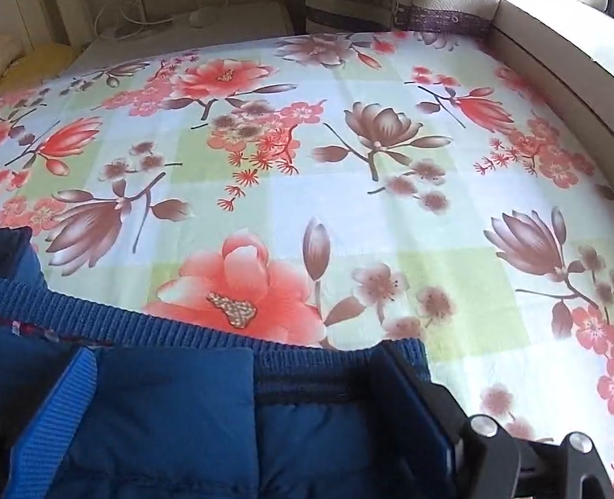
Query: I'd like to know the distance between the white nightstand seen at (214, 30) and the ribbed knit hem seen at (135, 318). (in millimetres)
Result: 784 mm
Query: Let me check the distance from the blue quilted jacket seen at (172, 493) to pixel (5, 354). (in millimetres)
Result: 82 mm
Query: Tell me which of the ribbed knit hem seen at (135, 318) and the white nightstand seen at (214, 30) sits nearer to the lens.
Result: The ribbed knit hem
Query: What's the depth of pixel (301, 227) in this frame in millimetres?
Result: 192 mm
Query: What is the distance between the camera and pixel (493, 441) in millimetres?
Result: 72 mm
